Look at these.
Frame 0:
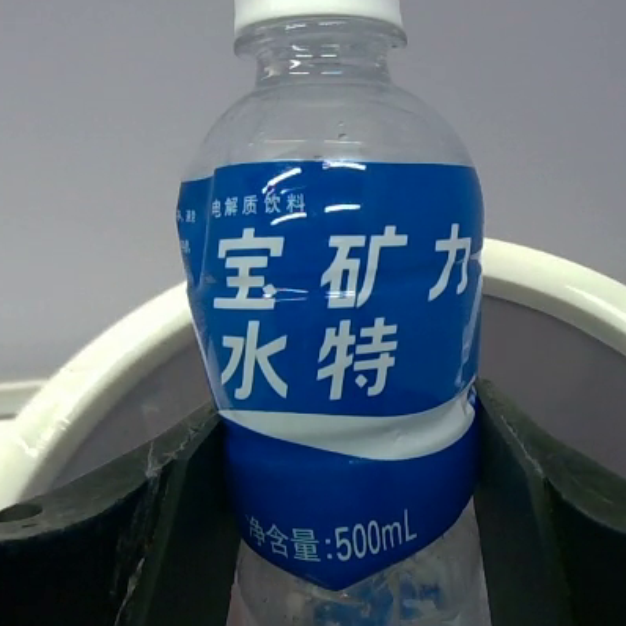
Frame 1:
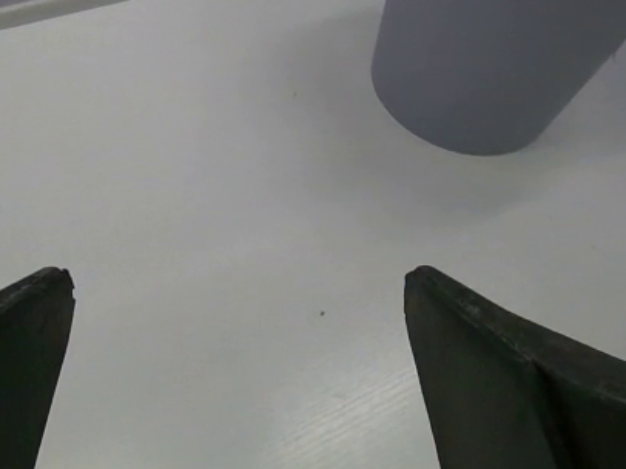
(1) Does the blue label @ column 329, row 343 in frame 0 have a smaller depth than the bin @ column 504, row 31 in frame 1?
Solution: yes
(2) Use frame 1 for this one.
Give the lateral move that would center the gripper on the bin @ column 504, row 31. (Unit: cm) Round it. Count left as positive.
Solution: -19
